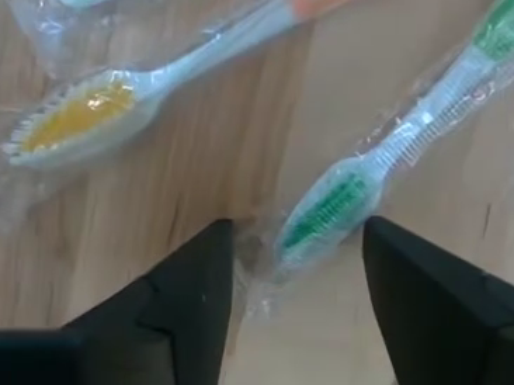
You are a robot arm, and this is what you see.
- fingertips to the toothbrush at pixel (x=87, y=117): 6 centimeters.
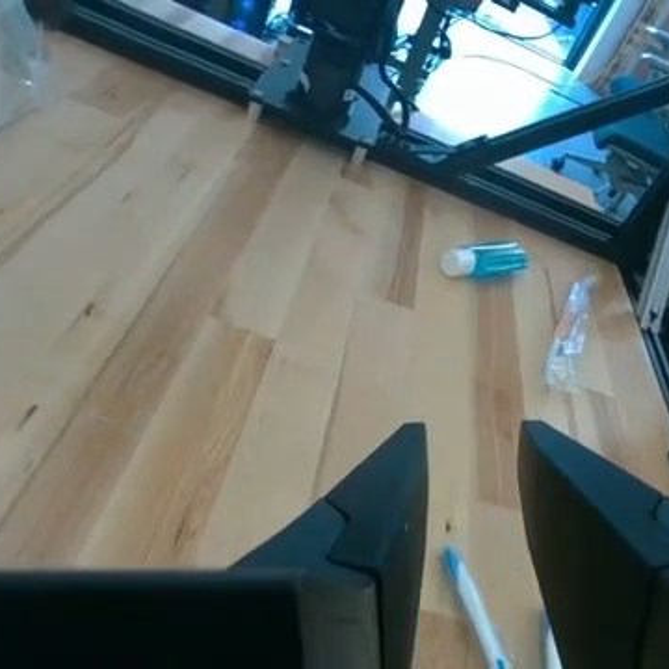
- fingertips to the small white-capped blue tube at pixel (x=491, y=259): 43 centimeters.
